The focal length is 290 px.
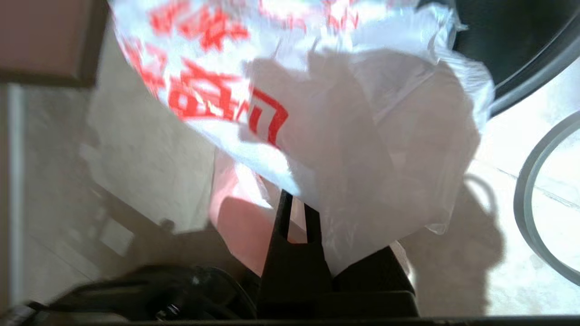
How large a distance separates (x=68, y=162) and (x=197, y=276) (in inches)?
20.36

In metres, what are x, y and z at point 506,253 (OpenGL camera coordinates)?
(0.300, -0.124, -0.400)

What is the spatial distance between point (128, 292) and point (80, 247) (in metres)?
0.454

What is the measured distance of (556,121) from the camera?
1.167ft

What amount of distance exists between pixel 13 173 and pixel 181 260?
1.512 ft

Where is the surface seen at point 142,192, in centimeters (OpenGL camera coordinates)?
(-30.0, -5.7, -58.3)

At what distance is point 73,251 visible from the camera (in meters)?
0.679

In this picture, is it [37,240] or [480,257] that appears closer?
[480,257]

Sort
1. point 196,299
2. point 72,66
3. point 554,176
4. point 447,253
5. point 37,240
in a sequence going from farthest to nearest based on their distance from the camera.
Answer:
point 37,240 → point 72,66 → point 447,253 → point 554,176 → point 196,299

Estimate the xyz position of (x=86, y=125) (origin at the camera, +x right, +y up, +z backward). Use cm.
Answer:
(-42.1, 8.1, -59.3)

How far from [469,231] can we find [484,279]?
76 millimetres

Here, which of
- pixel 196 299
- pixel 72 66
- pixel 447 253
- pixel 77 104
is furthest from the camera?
pixel 77 104

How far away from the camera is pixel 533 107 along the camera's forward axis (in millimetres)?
361

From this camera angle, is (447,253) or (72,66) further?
(72,66)

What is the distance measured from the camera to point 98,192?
2.035ft

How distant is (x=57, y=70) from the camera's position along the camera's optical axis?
491mm

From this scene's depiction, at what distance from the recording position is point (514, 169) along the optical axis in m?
0.379

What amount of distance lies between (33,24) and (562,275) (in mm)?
833

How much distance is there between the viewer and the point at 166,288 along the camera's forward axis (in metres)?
0.326

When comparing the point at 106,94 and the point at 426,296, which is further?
the point at 106,94

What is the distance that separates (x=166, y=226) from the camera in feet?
1.899

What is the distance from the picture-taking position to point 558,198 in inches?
14.59

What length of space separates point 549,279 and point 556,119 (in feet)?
0.709
